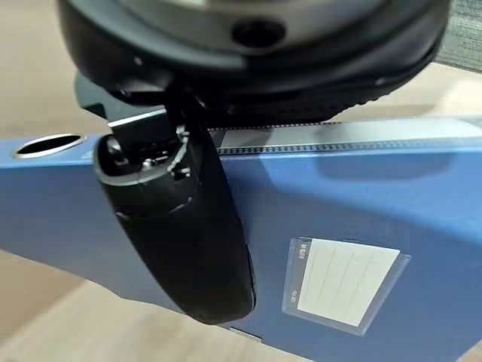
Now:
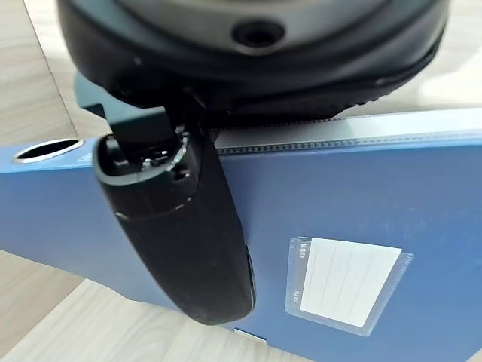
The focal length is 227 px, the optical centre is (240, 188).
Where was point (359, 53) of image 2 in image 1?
on the gripper
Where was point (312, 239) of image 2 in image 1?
moved
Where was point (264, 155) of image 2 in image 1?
moved
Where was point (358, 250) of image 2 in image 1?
moved
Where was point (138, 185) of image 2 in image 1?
on the gripper
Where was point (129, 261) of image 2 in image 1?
hidden
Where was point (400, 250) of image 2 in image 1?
moved
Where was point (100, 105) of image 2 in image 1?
on the gripper
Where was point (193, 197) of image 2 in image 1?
on the gripper
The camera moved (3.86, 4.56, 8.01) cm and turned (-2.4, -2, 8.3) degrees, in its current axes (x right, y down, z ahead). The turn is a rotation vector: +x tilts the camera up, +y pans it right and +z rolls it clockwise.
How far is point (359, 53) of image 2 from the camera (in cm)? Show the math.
Match in image 1: it moves with the camera, so can't triangulate
Estimated depth: about 4.7 cm
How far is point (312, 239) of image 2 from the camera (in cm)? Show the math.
Match in image 1: it moved, so can't triangulate
Estimated depth: about 9.2 cm
